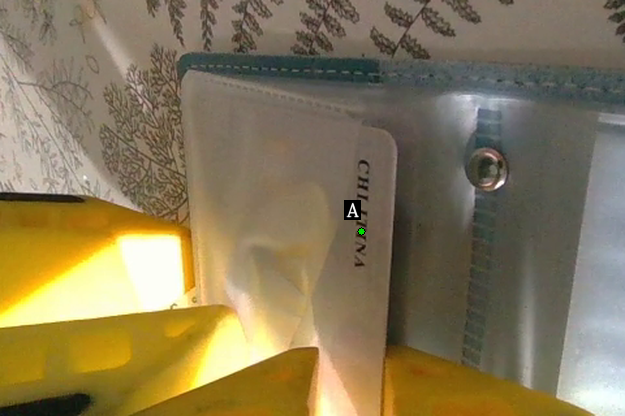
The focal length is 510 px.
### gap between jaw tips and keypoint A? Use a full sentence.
The gap between the jaw tips and keypoint A is about 27 millimeters.

